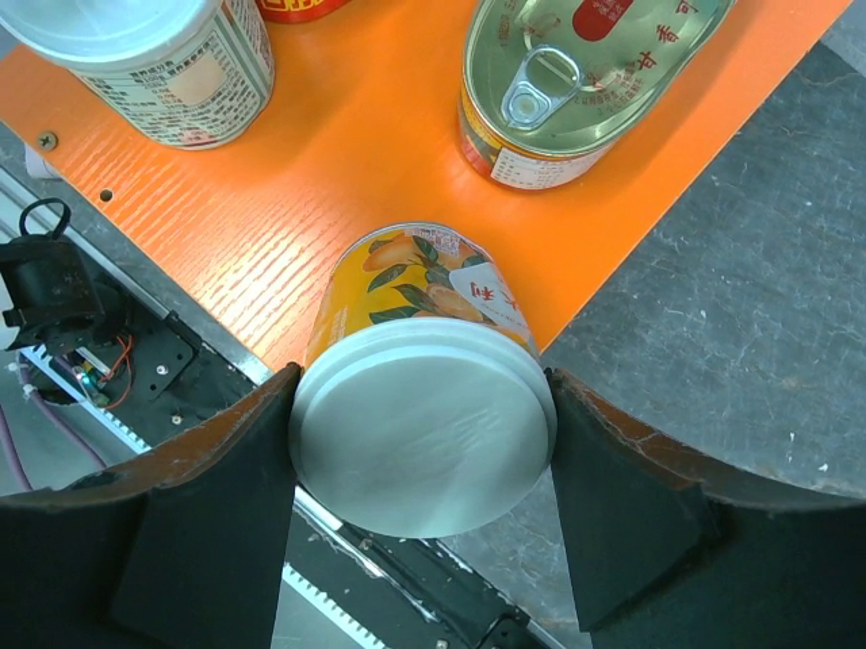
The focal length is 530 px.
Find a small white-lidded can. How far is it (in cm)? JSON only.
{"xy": [184, 68], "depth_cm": 15.7}
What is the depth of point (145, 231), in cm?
20.5
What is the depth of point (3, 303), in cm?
38.0
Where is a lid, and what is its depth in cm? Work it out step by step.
Location: (422, 429)
Edges: (290, 427), (555, 427)
Apparent span = 555 - 290 = 265 px
True span: about 6.1 cm
Distance from the camera = focal length * true span / apparent span = 530 * 6.1 / 265 = 12.2 cm
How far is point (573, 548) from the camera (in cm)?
11.0
